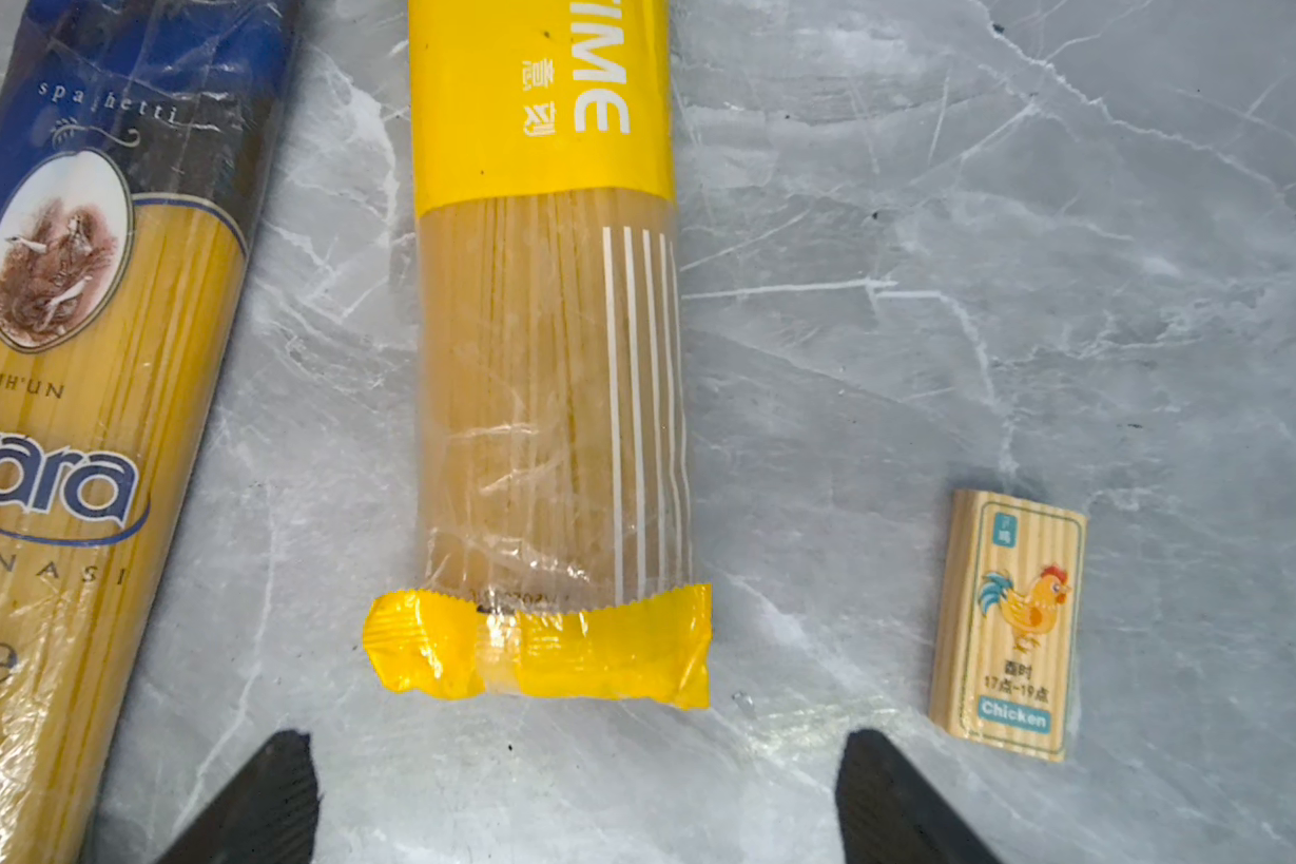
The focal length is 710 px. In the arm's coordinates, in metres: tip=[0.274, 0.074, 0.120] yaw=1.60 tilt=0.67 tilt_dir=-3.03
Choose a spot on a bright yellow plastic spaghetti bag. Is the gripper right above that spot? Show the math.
Bright yellow plastic spaghetti bag: at (559, 603)
Where the gripper would land: (600, 656)
Error right in the picture ~ -0.010 m
Error up in the picture ~ 0.011 m
Picture right, in the arm's axes = (cos(yaw), sin(yaw)) = (cos(1.60), sin(1.60)) = (-0.029, 1.000)
Picture up, in the arm's axes = (-sin(yaw), cos(yaw)) = (-1.000, -0.029)
Move = error right * picture right + error up * picture up = -0.010 * (-0.029, 1.000) + 0.011 * (-1.000, -0.029) = (-0.011, -0.010) m
New position = tip + move = (0.274, 0.074) + (-0.011, -0.010) = (0.263, 0.064) m
Distance to move = sqrt((-0.011)**2 + (-0.010)**2) = 0.015 m
Lined up (within 0.02 m)? 0.015 < 0.02, so yes
